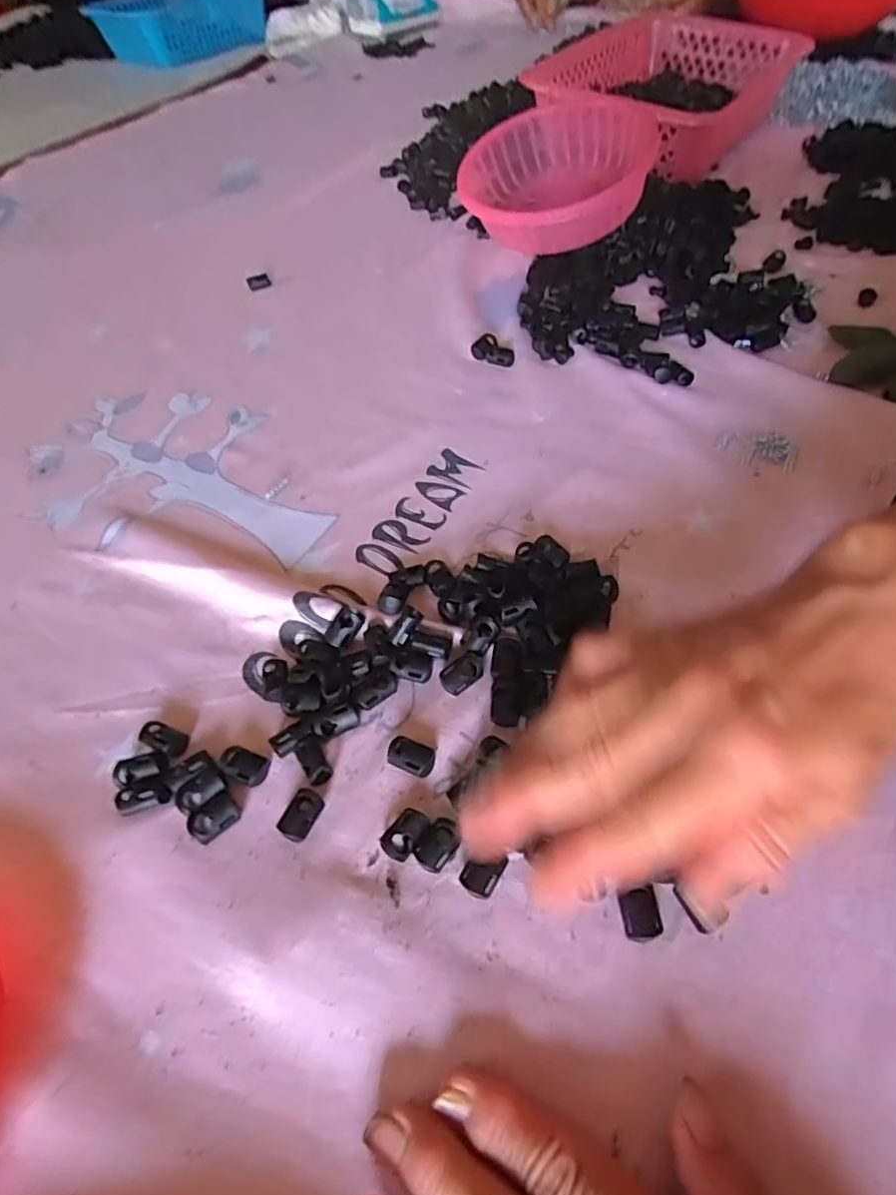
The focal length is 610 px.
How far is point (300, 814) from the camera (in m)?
0.26
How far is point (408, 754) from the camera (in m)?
0.27
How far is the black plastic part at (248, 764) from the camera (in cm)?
27.5
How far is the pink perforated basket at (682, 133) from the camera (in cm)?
67.8
